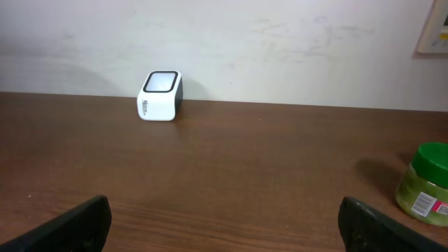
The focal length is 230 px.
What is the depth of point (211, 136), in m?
0.484
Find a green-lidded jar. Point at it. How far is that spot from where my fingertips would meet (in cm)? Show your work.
Where the fingertips would meet: pixel (221, 208), depth ≈ 9.5 cm
Green-lidded jar: pixel (425, 183), depth ≈ 26.5 cm
Forward = object depth - fingertip depth = 26.5 - 9.5 = 17.0 cm
Right of the fingertips ≈ 24.0 cm
Down from the fingertips ≈ 3.4 cm
Total distance = √(forward² + right² + down²) = √(17.0² + 24.0² + 3.4²) = 29.6 cm
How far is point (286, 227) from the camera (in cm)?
28.6
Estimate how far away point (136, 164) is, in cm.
40.5
